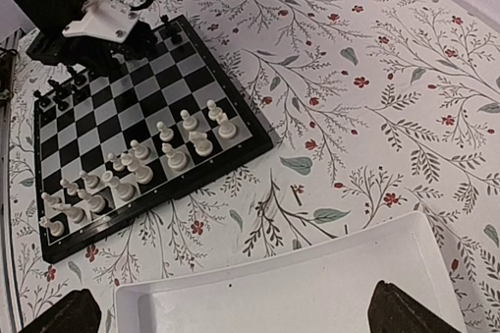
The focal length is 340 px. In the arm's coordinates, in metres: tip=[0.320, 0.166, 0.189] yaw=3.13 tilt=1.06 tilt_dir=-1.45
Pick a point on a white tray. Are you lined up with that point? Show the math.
White tray: at (283, 315)
Spot straight below the gripper: (285, 327)
Gap right in the picture ≈ -0.001 m
Gap up in the picture ≈ 0.010 m
Picture right, in the arm's axes = (cos(yaw), sin(yaw)) = (cos(3.13), sin(3.13)) = (-1.000, 0.012)
Picture up, in the arm's axes = (-sin(yaw), cos(yaw)) = (-0.012, -1.000)
Move = gap right × picture right + gap up × picture up = -0.001 × (-1.000, 0.012) + 0.010 × (-0.012, -1.000) = (0.001, -0.010) m
Target = tip + move = (0.320, 0.166) + (0.001, -0.010) = (0.321, 0.156) m
Length of the move = √(0.001² + (-0.010)²) = 0.010 m
Lined up (within 0.02 m)? 0.010 < 0.02, so yes
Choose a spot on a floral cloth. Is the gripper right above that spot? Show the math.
Floral cloth: at (397, 104)
Spot straight below the gripper: (285, 327)
Gap right in the picture ≈ 0.144 m
Gap up in the picture ≈ 0.202 m
Picture right, in the arm's axes = (cos(yaw), sin(yaw)) = (cos(3.13), sin(3.13)) = (-1.000, 0.012)
Picture up, in the arm's axes = (-sin(yaw), cos(yaw)) = (-0.012, -1.000)
Move = gap right × picture right + gap up × picture up = 0.144 × (-1.000, 0.012) + 0.202 × (-0.012, -1.000) = (-0.146, -0.200) m
Target = tip + move = (0.320, 0.166) + (-0.146, -0.200) = (0.174, -0.034) m
Length of the move = √((-0.146)² + (-0.200)²) = 0.248 m
Lined up (within 0.02 m)? 0.248 ≥ 0.02, so no
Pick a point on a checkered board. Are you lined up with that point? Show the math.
Checkered board: at (181, 75)
Spot straight below the gripper: (285, 327)
Gap right in the picture ≈ -0.098 m
Gap up in the picture ≈ 0.291 m
Picture right, in the arm's axes = (cos(yaw), sin(yaw)) = (cos(3.13), sin(3.13)) = (-1.000, 0.012)
Picture up, in the arm's axes = (-sin(yaw), cos(yaw)) = (-0.012, -1.000)
Move = gap right × picture right + gap up × picture up = -0.098 × (-1.000, 0.012) + 0.291 × (-0.012, -1.000) = (0.095, -0.292) m
Target = tip + move = (0.320, 0.166) + (0.095, -0.292) = (0.415, -0.126) m
Length of the move = √(0.095² + (-0.292)²) = 0.307 m
Lined up (within 0.02 m)? 0.307 ≥ 0.02, so no
